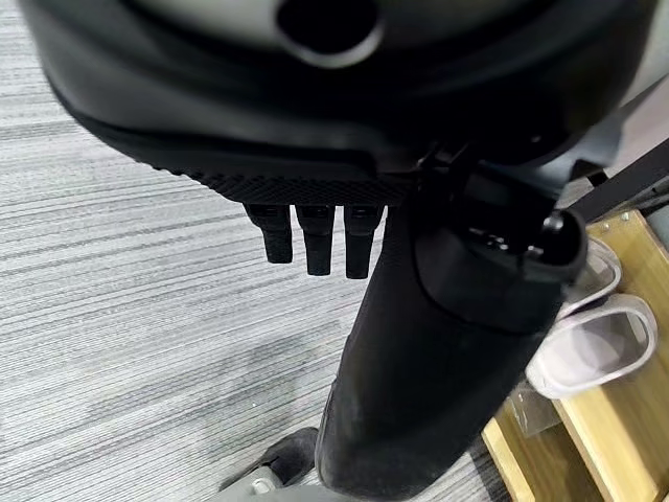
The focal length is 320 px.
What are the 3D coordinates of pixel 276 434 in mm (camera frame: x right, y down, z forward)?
(-123, 287, 530)

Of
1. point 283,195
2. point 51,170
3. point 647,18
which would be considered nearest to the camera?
point 647,18

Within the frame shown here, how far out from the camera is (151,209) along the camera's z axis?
1.967ft

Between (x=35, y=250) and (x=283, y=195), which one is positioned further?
(x=35, y=250)

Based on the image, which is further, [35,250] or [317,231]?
[35,250]

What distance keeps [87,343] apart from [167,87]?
62.3 centimetres

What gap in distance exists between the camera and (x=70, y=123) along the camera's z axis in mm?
618

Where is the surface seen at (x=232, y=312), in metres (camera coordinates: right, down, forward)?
(-0.214, 0.089, 0.576)

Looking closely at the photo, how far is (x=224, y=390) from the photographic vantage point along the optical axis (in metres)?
0.533

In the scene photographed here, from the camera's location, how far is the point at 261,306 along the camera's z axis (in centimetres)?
59.2

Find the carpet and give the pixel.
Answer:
(125, 314)

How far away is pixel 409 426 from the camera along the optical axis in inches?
2.41

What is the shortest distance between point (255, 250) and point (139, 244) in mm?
202

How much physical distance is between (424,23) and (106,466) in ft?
2.145

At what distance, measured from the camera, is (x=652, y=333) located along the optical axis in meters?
0.378

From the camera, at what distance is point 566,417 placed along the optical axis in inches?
15.36

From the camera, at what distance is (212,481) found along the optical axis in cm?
48.9

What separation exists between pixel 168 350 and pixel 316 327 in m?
0.252
